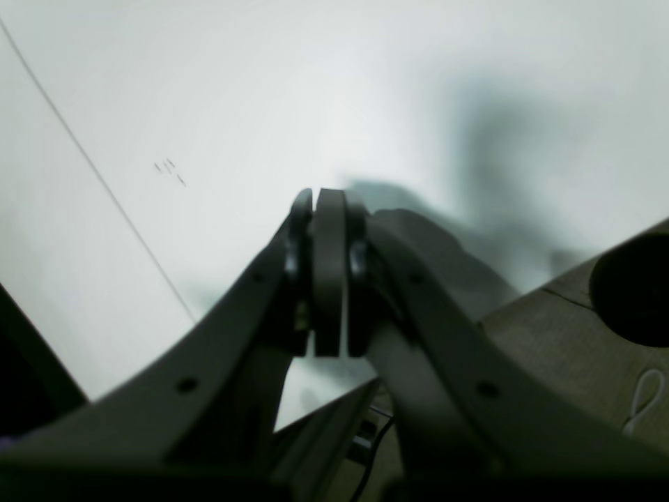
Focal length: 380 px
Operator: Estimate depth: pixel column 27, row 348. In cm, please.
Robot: Somewhere near 20.7 cm.
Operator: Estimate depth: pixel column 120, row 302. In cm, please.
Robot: Somewhere near 18.1 cm.
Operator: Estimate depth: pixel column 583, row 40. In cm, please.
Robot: Somewhere near 10.9 cm.
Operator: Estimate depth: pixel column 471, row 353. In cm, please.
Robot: Somewhere near 6.5 cm.
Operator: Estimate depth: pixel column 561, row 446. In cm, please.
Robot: Somewhere near 4.9 cm.
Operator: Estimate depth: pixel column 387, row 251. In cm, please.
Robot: Somewhere near 9.2 cm.
